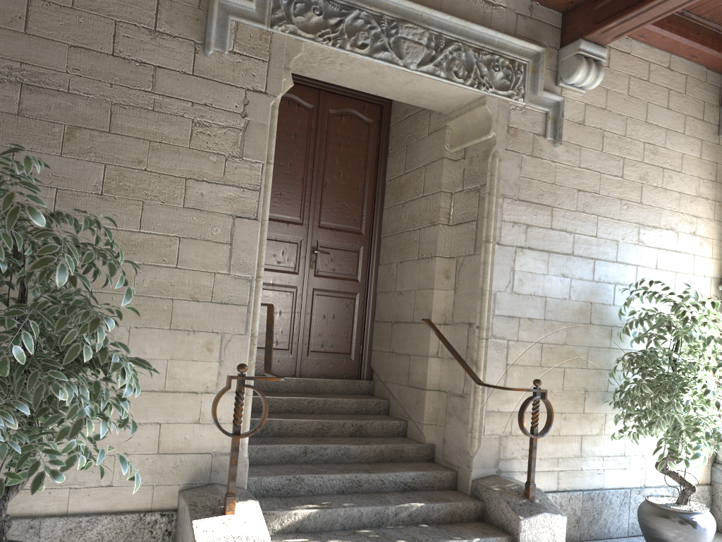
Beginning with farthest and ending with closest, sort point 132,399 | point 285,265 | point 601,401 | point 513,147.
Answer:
1. point 285,265
2. point 601,401
3. point 513,147
4. point 132,399

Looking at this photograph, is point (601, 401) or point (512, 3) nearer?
point (512, 3)

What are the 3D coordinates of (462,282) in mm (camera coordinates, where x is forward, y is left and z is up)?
(3696, -603, 103)

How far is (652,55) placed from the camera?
4093 mm

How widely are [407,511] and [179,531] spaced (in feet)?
3.66

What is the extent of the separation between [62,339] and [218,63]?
5.05ft

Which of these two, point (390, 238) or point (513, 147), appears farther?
point (390, 238)

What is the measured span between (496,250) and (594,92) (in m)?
1.26

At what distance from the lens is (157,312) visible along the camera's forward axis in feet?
9.00

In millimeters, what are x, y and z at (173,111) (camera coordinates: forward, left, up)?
(2777, 835, 836)

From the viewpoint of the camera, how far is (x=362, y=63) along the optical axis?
324cm

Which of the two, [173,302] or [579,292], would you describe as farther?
[579,292]

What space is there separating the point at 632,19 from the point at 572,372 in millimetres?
1995

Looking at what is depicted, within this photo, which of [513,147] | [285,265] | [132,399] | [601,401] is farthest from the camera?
[285,265]

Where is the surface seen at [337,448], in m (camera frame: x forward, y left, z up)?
(3.51, 0.13, -0.83)

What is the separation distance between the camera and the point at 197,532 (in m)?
2.45

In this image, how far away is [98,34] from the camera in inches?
104

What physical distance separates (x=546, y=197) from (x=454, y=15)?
1.15 metres

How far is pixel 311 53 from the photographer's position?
3165 millimetres

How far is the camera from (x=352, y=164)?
4470mm

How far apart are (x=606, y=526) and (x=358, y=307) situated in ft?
7.00

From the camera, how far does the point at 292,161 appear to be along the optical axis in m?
4.28

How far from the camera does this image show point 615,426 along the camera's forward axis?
392 cm
